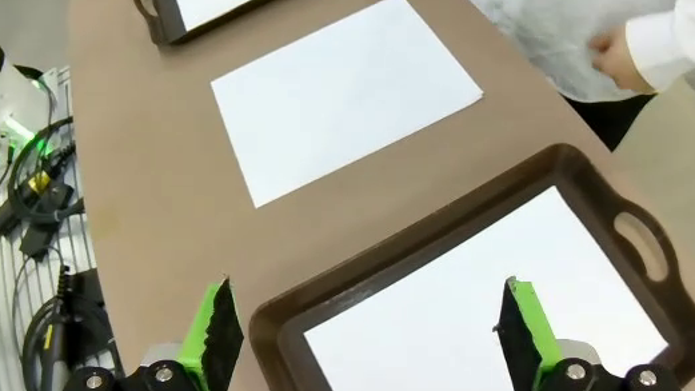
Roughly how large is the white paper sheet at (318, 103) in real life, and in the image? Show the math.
Physical span: about 29.5 cm
Endpoints: (232, 145), (442, 45)
Span in the image = sqrt((442 - 232)^2 + (145 - 45)^2) = 233 px
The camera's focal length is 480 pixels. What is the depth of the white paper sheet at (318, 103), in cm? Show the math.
Depth = focal length * physical span / span in the image = 480 * 29.5 / 233 = 60.8 cm
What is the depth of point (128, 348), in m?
0.46
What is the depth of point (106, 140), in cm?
61.3
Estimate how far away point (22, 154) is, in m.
0.77
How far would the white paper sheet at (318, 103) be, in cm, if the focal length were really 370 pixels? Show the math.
Depth = focal length * physical span / span in the image = 370 * 29.5 / 233 = 46.8 cm
